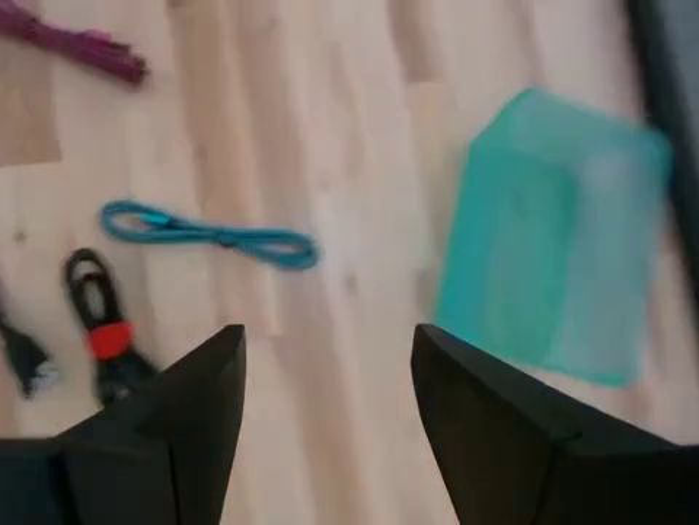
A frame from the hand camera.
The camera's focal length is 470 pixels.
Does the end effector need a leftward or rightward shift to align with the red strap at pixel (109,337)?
Left.
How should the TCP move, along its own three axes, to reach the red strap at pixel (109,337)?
12.0 cm left, 8.9 cm down, 16.2 cm forward.
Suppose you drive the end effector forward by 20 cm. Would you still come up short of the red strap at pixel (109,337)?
No.
